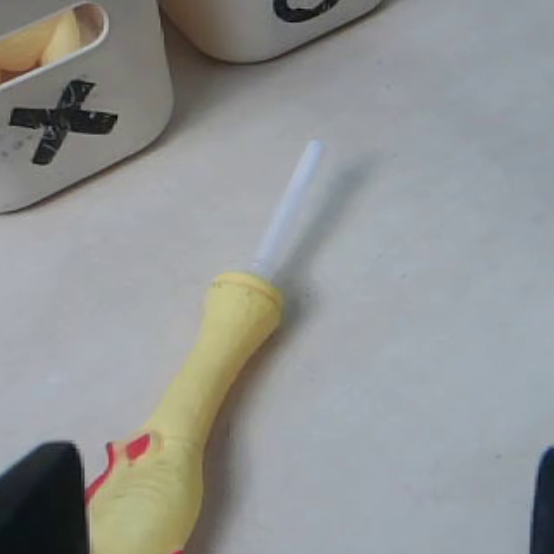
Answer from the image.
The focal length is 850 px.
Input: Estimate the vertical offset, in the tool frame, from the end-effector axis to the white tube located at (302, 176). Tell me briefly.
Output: The gripper should go 0.048 m down.
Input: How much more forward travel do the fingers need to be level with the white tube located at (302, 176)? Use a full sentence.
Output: Ignoring sideways offset, the white tube located at (302, 176) is ahead of the fingertips along the gripper's pointing direction by 0.389 m.
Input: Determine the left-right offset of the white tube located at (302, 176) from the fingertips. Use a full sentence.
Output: The lateral shift required before the jaws line up with the white tube located at (302, 176) is 0.002 m left.
